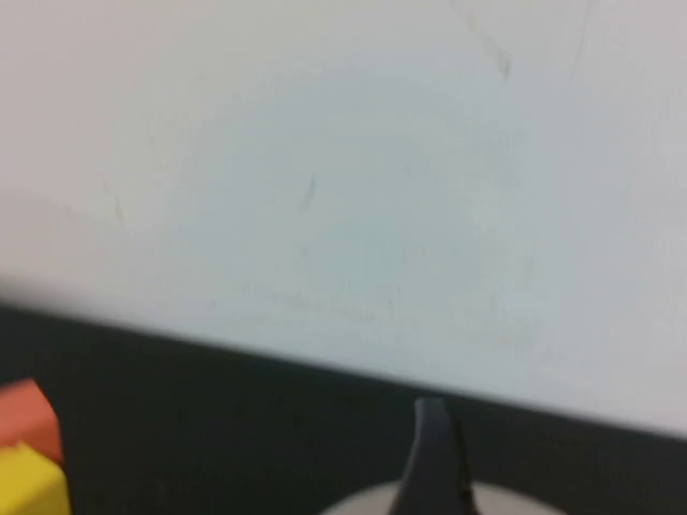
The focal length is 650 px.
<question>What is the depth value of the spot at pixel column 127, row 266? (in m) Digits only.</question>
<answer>0.53</answer>
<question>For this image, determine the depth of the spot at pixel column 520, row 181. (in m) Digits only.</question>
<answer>0.41</answer>
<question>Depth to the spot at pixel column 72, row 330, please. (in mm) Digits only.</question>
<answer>516</answer>
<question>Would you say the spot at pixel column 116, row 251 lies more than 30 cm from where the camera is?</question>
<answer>Yes</answer>
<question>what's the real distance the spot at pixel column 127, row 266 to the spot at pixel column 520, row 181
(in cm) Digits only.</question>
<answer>31</answer>
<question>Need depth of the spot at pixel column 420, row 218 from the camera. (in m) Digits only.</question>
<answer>0.44</answer>
